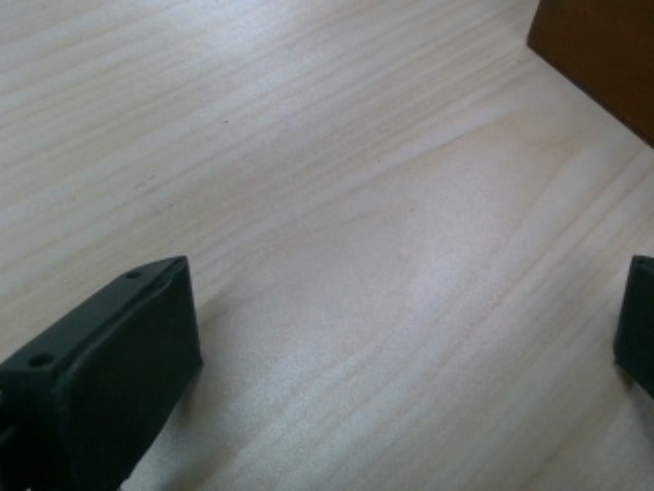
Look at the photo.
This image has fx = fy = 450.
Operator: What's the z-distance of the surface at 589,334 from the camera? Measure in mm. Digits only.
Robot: 113
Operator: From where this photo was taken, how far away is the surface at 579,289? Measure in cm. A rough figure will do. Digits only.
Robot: 12
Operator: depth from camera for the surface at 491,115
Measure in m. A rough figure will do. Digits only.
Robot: 0.15
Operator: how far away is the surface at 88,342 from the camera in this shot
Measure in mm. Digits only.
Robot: 63
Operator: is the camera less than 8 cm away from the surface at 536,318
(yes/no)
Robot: no
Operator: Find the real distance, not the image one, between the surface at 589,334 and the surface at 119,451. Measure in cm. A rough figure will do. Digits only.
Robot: 11
